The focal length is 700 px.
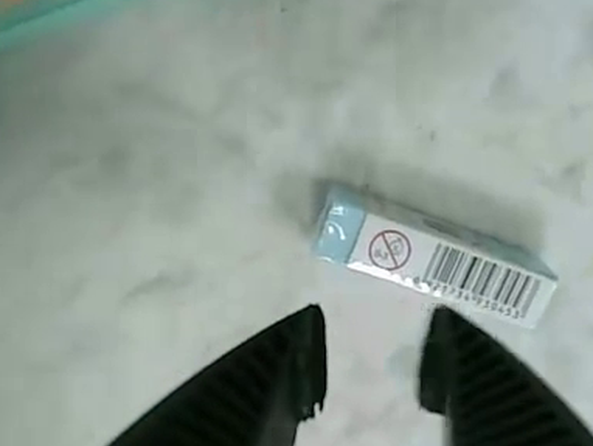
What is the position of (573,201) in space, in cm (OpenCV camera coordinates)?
(7.5, -0.6, 18.5)

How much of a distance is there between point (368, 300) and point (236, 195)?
1.80 inches

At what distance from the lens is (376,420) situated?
20.0 centimetres

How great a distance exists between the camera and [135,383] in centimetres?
19.1

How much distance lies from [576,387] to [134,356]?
0.13m

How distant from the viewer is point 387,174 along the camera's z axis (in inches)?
7.07

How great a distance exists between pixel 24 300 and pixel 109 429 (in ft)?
0.14

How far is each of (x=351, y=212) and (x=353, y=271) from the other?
0.76 inches

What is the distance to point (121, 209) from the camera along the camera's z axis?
0.589ft

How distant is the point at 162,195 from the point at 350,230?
1.89 inches

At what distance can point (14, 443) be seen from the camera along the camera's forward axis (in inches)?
7.69

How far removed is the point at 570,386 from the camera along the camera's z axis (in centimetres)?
20.0

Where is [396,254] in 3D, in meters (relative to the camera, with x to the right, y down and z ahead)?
(0.026, 0.008, 0.179)

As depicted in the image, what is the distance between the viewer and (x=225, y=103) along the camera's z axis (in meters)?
0.17

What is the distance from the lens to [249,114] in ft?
0.57

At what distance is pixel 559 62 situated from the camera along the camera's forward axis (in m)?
0.17

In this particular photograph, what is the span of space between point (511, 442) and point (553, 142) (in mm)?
105

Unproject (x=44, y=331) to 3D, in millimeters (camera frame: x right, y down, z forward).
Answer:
(-64, 28, 187)
